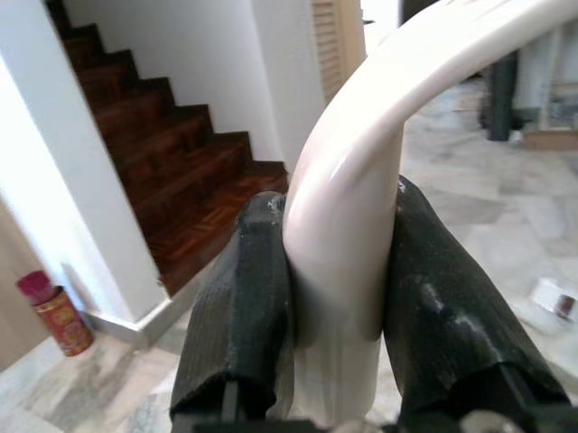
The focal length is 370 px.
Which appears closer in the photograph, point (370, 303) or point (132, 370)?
point (370, 303)

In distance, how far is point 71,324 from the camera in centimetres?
113.4

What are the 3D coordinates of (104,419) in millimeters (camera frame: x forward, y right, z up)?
(927, -470, -534)

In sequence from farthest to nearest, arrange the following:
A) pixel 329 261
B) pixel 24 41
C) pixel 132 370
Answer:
pixel 132 370, pixel 24 41, pixel 329 261

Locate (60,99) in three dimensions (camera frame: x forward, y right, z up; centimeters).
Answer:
(86.4, -54.2, 26.2)

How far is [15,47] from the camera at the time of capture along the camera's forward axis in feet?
2.622

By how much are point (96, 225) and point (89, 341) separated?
0.482 meters

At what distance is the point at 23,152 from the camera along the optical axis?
35.37 inches

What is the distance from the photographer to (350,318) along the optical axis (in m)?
0.071

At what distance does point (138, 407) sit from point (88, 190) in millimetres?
573

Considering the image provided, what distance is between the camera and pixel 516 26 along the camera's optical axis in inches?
3.08

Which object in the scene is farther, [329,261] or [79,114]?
[79,114]

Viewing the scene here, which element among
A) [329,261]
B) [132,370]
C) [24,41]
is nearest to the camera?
[329,261]

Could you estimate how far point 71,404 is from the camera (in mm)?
988

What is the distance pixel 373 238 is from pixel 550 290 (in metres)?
1.182

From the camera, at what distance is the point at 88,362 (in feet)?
3.688

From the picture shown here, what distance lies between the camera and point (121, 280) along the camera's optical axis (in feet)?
3.385

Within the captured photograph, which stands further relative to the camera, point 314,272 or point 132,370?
point 132,370

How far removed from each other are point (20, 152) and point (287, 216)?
1085 mm

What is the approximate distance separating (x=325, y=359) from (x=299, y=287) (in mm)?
21

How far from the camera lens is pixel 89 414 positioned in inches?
37.28

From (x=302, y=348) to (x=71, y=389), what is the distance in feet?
4.078

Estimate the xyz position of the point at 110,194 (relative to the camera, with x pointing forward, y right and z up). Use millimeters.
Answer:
(978, -478, 42)
